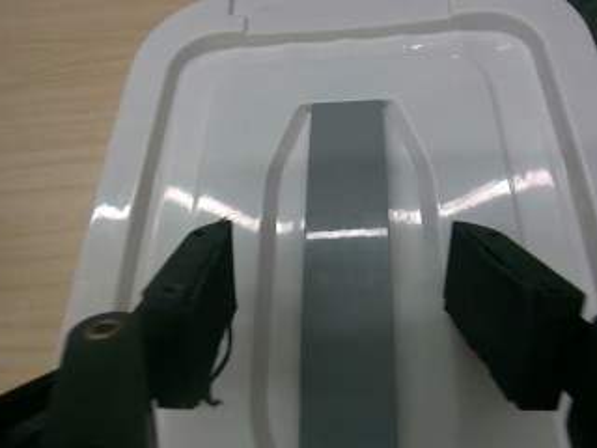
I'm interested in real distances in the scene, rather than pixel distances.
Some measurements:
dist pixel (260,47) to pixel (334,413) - 13.3 centimetres
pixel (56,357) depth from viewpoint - 13.1 centimetres
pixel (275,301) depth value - 11.8 centimetres
